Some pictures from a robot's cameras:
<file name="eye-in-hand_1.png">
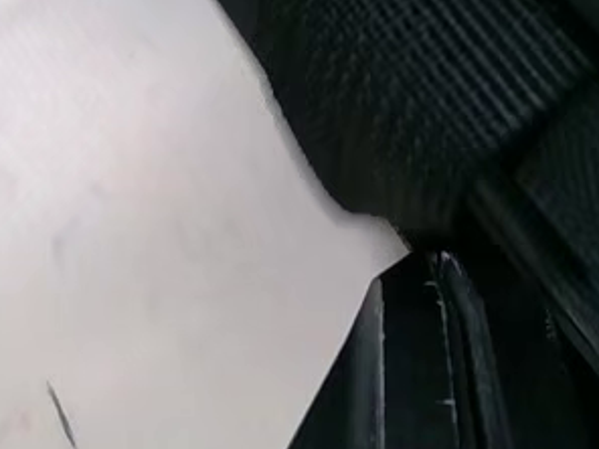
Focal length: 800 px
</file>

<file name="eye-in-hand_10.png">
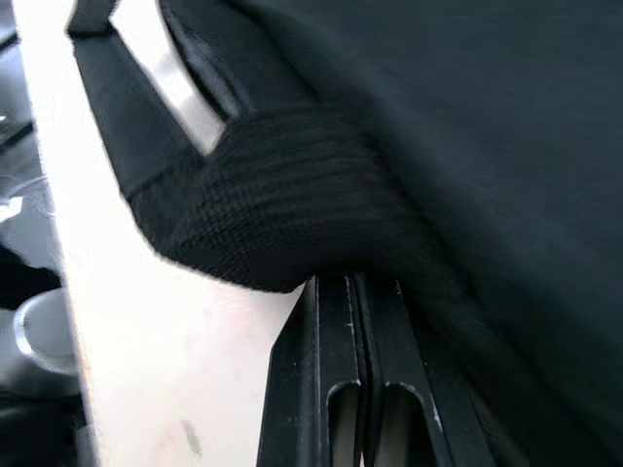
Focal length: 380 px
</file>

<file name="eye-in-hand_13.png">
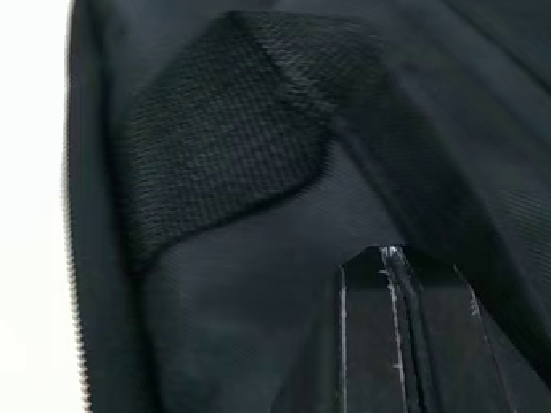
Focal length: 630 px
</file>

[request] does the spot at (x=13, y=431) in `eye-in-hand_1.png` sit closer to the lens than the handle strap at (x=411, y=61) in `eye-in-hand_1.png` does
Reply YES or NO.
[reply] NO.
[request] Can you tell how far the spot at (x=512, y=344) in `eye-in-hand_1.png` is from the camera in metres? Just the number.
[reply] 0.07
